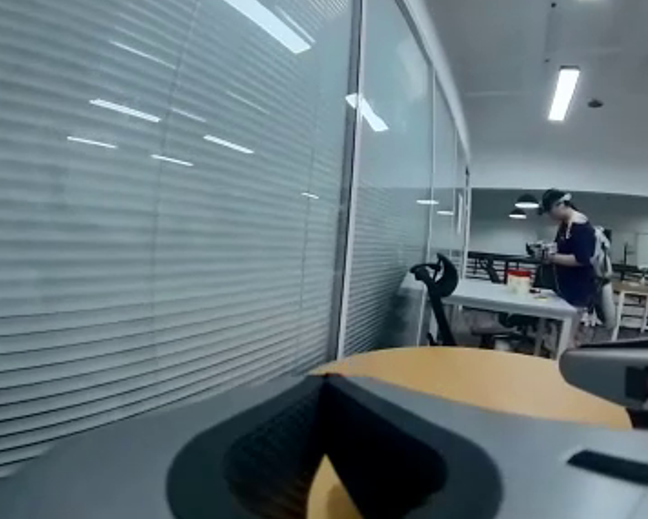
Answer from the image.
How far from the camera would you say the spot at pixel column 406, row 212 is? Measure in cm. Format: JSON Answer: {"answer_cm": 131}
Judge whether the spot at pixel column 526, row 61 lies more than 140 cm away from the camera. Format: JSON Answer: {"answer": true}
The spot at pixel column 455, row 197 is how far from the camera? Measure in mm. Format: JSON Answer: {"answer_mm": 2803}
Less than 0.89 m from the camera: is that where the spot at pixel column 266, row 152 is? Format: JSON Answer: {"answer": true}
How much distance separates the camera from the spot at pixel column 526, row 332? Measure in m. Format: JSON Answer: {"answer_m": 2.61}
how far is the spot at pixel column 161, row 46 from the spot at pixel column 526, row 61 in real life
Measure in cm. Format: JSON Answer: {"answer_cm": 414}
